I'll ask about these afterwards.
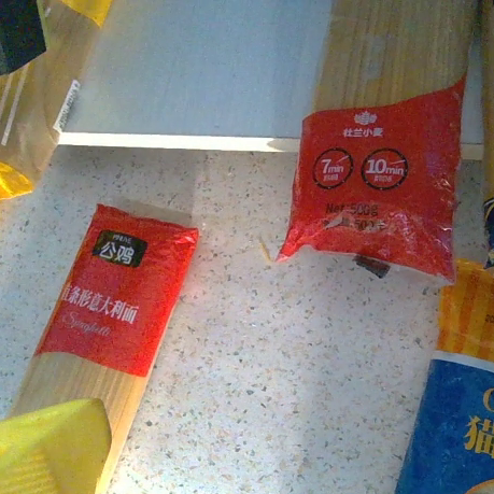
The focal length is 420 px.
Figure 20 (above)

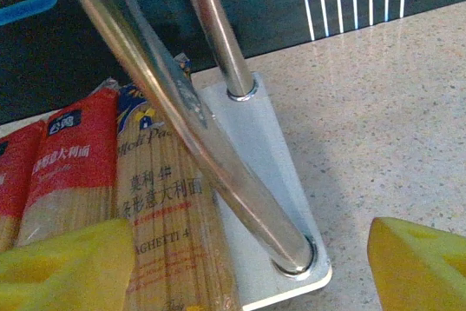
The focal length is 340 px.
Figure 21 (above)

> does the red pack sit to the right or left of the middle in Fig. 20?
right
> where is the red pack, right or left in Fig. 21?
left
